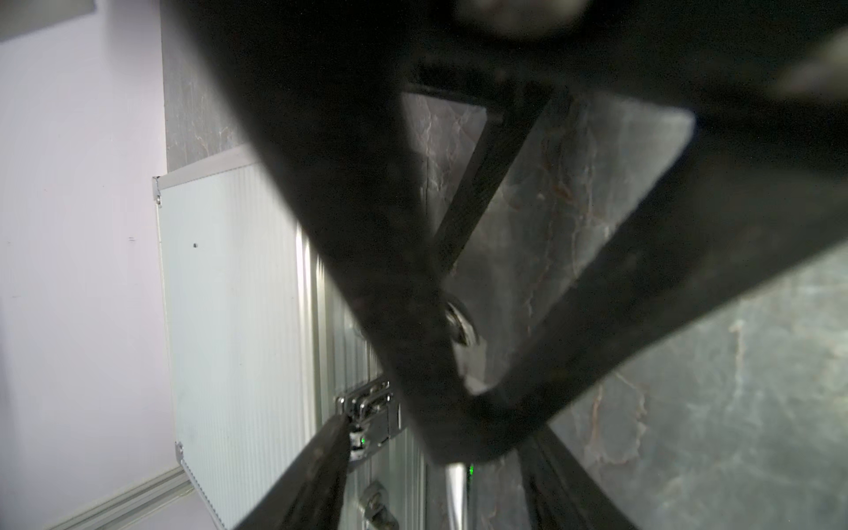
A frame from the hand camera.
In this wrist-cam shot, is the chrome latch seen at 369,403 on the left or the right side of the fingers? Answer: left
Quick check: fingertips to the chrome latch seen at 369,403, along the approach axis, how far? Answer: roughly 1.2 centimetres
